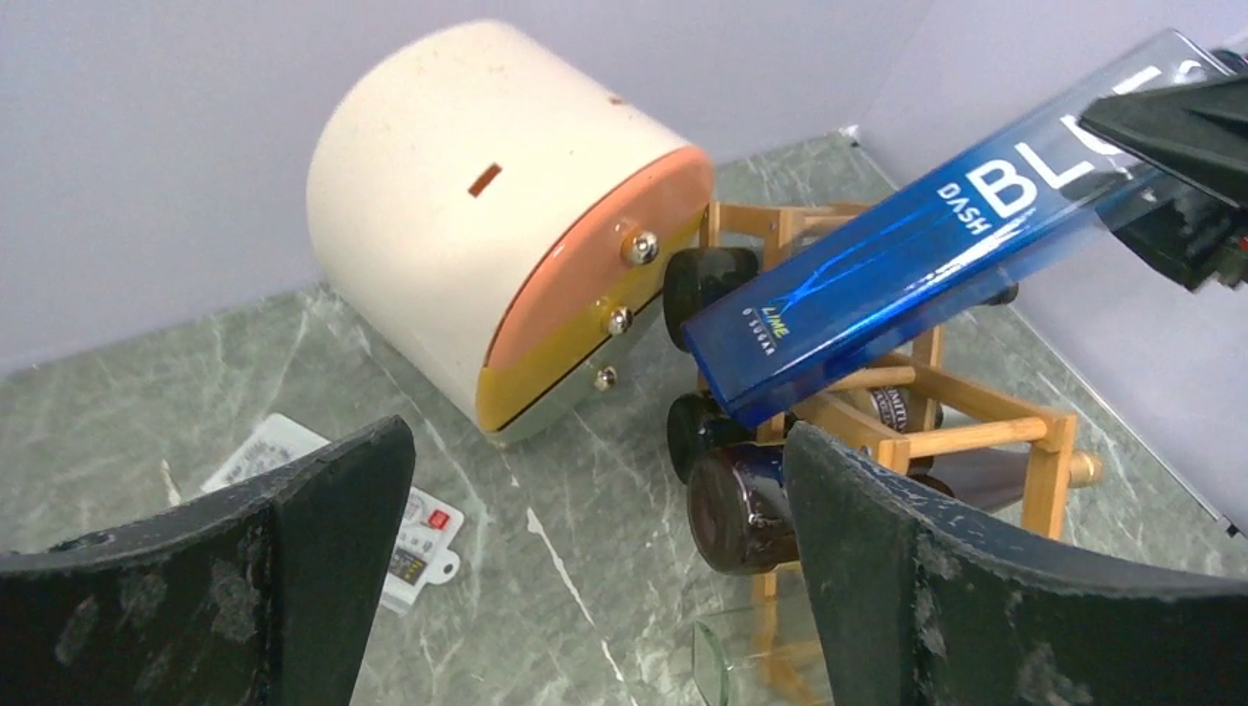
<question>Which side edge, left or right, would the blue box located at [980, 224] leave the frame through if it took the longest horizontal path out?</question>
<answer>Left.</answer>
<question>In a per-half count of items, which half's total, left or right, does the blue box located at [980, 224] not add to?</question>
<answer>Left.</answer>
